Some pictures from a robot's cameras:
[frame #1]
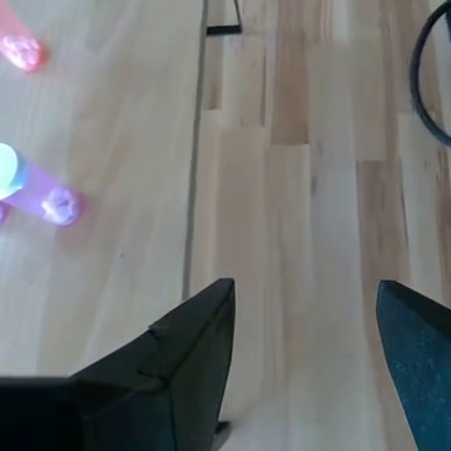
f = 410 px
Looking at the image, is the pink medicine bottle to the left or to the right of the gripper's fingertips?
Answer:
left
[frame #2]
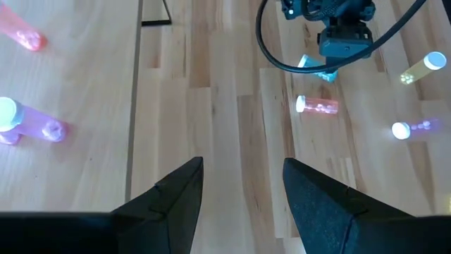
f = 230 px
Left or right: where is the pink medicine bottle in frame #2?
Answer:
left
